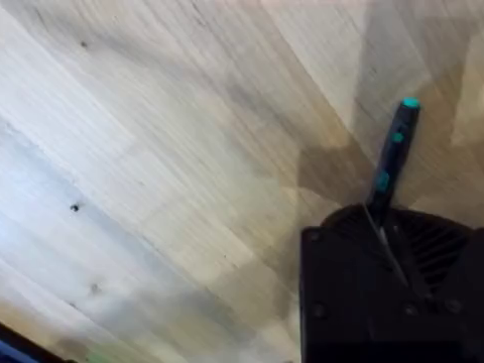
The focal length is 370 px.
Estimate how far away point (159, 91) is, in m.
0.177
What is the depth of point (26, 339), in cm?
28.0
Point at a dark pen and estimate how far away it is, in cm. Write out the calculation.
Position in the image: (393, 151)
Opposite edges: (380, 157), (403, 164)
Span in the image = sqrt((403 - 380)^2 + (164 - 157)^2) = 24 px
Actual span: about 1.2 cm
Depth = focal length * actual span / span in the image = 370 * 1.2 / 24 = 18.5 cm
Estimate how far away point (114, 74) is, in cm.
17.4
